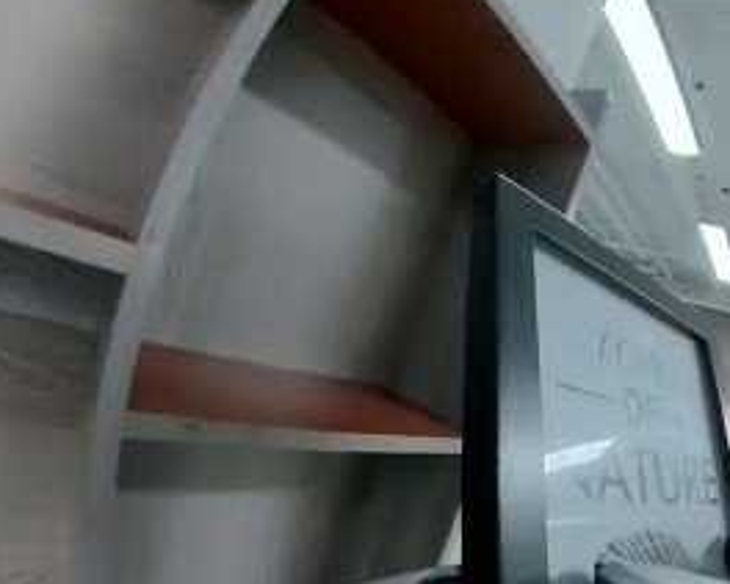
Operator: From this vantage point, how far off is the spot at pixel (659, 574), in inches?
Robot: 2.5 inches
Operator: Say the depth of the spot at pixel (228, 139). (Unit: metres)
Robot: 0.229 metres
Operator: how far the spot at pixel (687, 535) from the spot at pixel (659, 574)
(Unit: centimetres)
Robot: 4.9 centimetres
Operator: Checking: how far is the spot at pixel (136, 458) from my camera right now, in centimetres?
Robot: 21.1 centimetres
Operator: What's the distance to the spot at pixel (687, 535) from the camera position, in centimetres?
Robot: 9.1 centimetres
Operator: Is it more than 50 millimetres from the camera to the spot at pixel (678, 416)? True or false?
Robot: True
